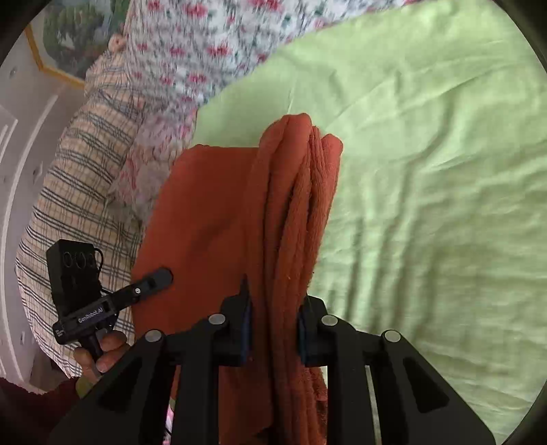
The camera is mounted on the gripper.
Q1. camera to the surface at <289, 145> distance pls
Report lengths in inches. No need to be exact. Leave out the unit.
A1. 5

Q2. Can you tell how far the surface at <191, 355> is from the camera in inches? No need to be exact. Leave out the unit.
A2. 2

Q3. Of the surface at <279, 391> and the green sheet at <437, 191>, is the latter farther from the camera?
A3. yes

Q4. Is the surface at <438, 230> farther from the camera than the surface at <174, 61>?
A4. no

